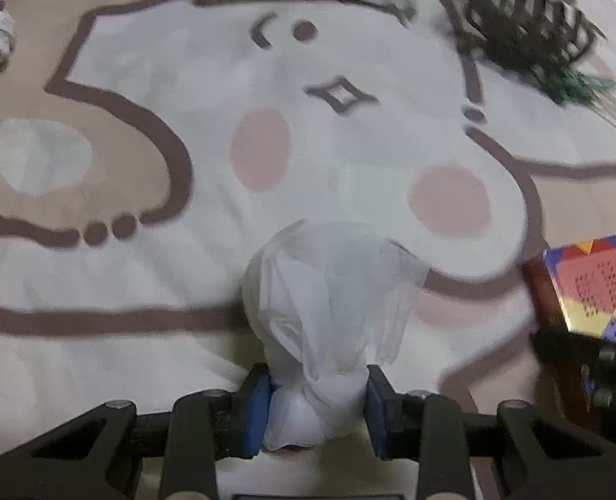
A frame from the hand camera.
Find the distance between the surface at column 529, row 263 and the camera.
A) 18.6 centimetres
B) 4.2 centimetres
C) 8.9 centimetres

A) 18.6 centimetres

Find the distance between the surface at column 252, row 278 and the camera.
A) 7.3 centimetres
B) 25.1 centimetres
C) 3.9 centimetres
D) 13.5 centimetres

D) 13.5 centimetres

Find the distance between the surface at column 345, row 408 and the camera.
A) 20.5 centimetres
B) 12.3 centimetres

B) 12.3 centimetres

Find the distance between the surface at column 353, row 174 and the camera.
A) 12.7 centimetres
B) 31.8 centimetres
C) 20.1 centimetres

C) 20.1 centimetres

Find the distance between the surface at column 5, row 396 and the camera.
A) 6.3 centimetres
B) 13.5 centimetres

B) 13.5 centimetres

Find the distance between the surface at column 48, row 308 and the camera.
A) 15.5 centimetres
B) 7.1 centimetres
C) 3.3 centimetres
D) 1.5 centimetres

A) 15.5 centimetres

